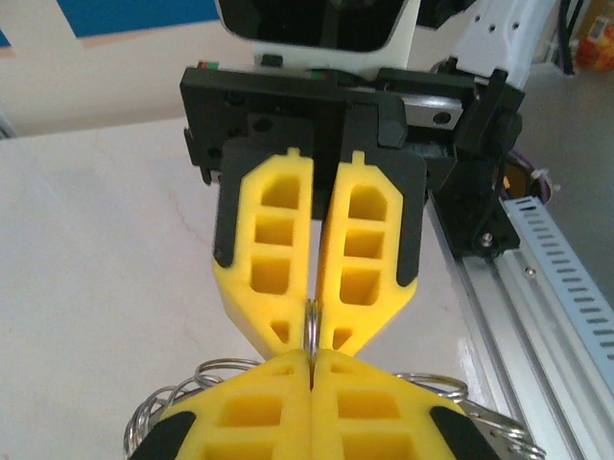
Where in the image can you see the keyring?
(312, 327)

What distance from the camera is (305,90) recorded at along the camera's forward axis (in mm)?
116

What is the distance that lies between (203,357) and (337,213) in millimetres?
288

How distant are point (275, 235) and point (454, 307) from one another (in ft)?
0.962

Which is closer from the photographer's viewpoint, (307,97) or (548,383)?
(307,97)

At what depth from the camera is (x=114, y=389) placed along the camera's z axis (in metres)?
0.334

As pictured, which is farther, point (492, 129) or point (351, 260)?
point (492, 129)

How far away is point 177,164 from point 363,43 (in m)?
0.499

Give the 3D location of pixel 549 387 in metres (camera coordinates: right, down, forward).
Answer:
(0.192, 0.126, 0.297)

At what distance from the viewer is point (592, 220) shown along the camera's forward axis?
402 millimetres

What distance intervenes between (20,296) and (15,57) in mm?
450

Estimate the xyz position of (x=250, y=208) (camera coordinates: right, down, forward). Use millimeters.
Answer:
(-16, -6, 105)

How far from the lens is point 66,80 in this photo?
25.75 inches

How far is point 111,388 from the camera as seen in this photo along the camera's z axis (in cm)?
33.4

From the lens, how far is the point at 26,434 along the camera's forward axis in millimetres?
315

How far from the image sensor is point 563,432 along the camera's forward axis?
0.276 metres

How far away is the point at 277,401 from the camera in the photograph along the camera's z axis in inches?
2.78

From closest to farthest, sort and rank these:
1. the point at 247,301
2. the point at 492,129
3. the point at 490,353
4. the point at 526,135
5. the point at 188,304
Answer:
the point at 247,301
the point at 490,353
the point at 492,129
the point at 188,304
the point at 526,135
